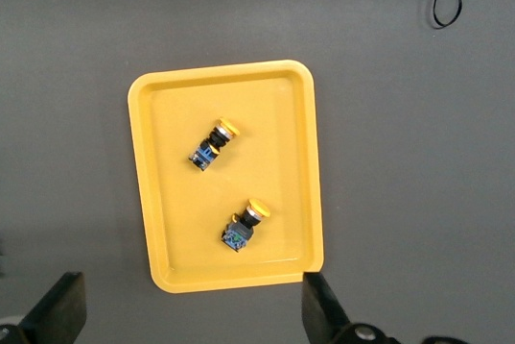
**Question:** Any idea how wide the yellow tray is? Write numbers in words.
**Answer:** twenty-six centimetres

